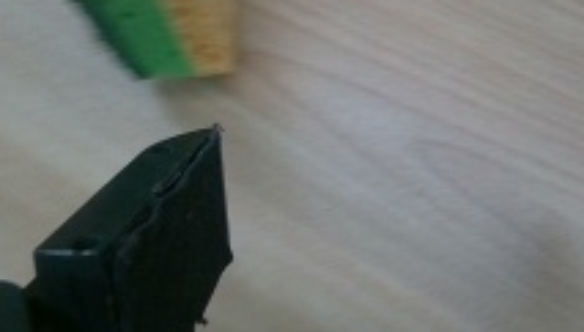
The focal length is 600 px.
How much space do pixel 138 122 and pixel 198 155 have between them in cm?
7.0

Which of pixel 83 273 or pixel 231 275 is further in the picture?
pixel 231 275

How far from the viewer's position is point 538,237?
0.436 ft

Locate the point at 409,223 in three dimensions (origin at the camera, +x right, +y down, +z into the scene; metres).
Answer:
(0.028, 0.014, 0.139)

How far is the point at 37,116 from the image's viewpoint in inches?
6.35

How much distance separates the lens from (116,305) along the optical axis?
7.1cm

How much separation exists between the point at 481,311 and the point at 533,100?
53mm

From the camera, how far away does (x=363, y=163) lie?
0.472ft

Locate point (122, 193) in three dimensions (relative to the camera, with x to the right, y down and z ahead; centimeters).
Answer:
(-2.1, 0.3, 8.1)

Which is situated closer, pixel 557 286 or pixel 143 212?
pixel 143 212

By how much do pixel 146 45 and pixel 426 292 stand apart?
0.08 metres

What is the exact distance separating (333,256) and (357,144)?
0.03 m

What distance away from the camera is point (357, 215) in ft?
0.47

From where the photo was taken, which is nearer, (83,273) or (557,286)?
(83,273)

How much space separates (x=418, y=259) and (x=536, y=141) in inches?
1.59

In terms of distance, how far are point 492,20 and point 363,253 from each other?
0.07 metres

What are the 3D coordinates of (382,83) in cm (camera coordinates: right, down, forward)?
(2.3, -2.1, 14.7)

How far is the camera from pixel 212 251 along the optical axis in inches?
3.80

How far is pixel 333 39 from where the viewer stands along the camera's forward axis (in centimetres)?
15.2

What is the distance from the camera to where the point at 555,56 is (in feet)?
0.46

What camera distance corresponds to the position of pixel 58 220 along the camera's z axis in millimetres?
154
